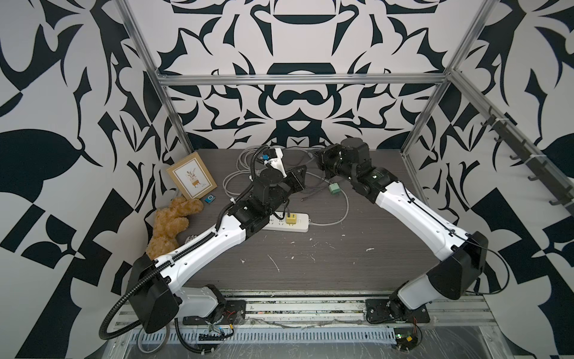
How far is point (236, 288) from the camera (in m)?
0.81
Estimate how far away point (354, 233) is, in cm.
93.7
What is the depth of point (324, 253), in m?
0.89
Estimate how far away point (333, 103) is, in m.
1.06
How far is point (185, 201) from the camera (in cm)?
96.7
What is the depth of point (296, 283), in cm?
81.7
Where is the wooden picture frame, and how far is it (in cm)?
(190, 175), 98.5 cm
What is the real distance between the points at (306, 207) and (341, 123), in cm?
46.6
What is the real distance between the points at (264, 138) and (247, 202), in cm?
68.8
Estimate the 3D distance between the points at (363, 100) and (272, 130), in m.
0.46
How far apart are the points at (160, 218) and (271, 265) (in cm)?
46.2
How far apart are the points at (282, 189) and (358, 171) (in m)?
0.20
